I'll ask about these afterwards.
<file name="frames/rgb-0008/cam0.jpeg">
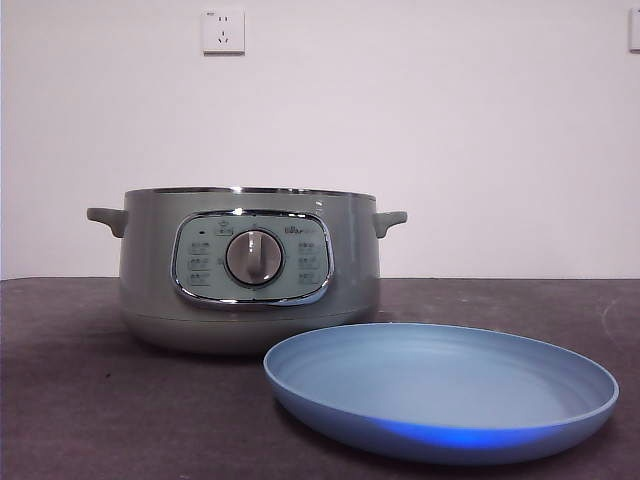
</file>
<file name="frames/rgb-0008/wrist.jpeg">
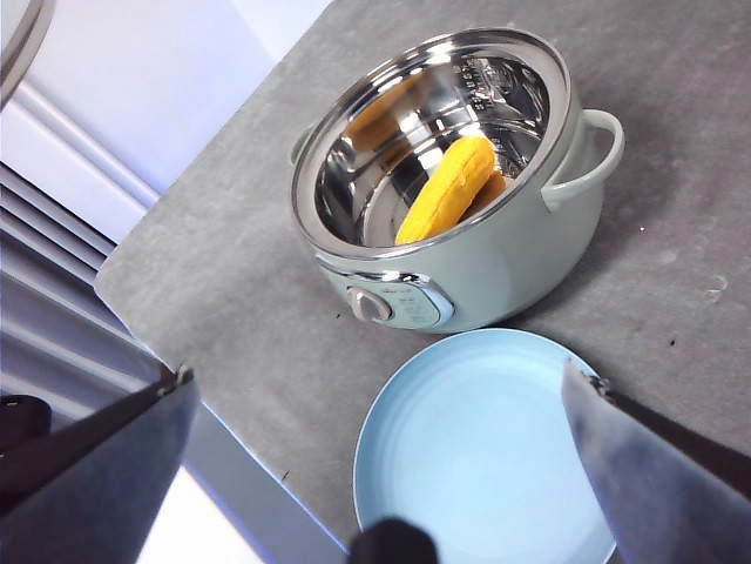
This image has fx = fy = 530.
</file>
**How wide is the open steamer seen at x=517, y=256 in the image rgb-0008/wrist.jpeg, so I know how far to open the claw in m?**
About 0.230 m

